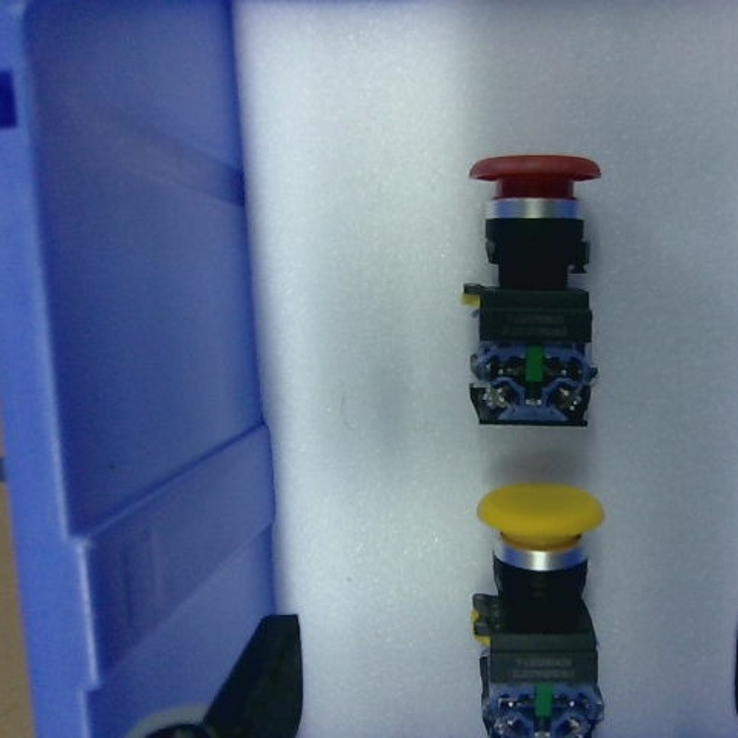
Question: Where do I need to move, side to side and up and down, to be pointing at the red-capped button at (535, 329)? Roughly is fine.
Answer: 1cm to the right, then 6cm up.

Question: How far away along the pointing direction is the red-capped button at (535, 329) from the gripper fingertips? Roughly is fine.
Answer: ~5cm.

